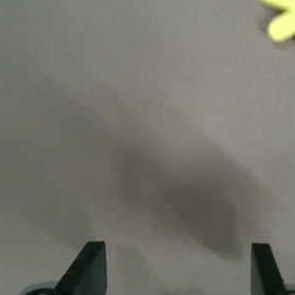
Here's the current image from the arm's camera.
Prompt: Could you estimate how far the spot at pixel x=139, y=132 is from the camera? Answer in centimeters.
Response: Its depth is about 16.5cm.

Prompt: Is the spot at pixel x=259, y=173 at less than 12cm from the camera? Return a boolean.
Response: False

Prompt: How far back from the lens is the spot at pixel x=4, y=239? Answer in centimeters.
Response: About 18.6cm.

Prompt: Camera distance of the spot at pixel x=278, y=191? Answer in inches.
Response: 6.3in.

